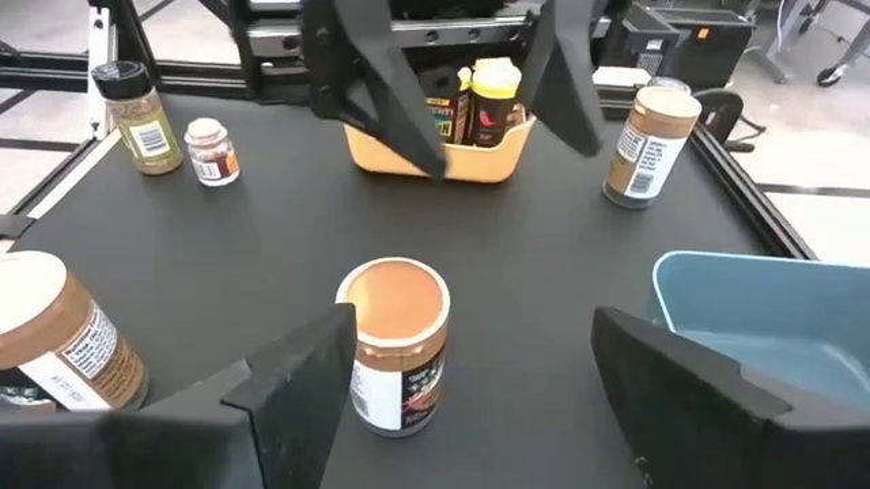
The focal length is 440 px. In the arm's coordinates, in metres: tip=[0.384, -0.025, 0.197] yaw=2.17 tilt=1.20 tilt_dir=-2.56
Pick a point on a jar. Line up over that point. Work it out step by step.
Jar: pixel (394, 338)
Spot straight below the gripper: below the image
Offset right in the image ≈ -0.028 m
Offset up in the image ≈ 0.058 m
Image right, in the arm's axes = (cos(yaw), sin(yaw)) = (cos(2.17), sin(2.17)) = (-0.564, 0.826)
Image up, in the arm's axes = (-sin(yaw), cos(yaw)) = (-0.826, -0.564)
Move = offset right × image right + offset up × image up = -0.028 × (-0.564, 0.826) + 0.058 × (-0.826, -0.564) = (-0.032, -0.056) m
Target = tip + move = (0.384, -0.025) + (-0.032, -0.056) = (0.352, -0.081) m
Distance to move = √((-0.032)² + (-0.056)²) = 0.064 m
Lined up before the move (within 0.02 m)? 0.064 ≥ 0.02, so no
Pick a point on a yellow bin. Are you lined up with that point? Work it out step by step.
Yellow bin: pixel (479, 165)
Spot straight below the gripper: below the image
Offset right in the image ≈ 0.038 m
Offset up in the image ≈ 0.328 m
Image right, in the arm's axes = (cos(yaw), sin(yaw)) = (cos(2.17), sin(2.17)) = (-0.564, 0.826)
Image up, in the arm's axes = (-sin(yaw), cos(yaw)) = (-0.826, -0.564)
Move = offset right × image right + offset up × image up = 0.038 × (-0.564, 0.826) + 0.328 × (-0.826, -0.564) = (-0.292, -0.154) m
Target = tip + move = (0.384, -0.025) + (-0.292, -0.154) = (0.092, -0.179) m
Distance to move = √((-0.292)² + (-0.154)²) = 0.330 m
Lined up (within 0.02 m)? 0.330 ≥ 0.02, so no
